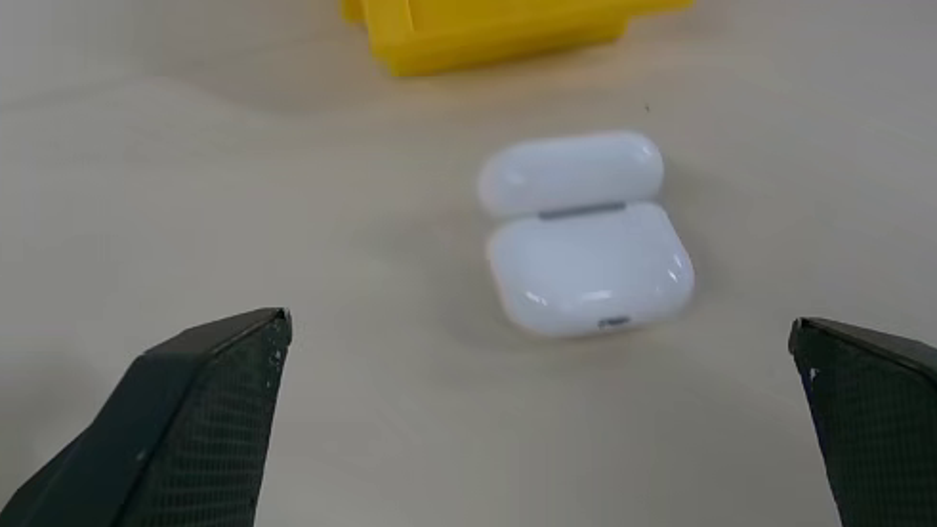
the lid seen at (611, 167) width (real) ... 2.0 centimetres
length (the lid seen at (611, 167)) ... 4.9 centimetres
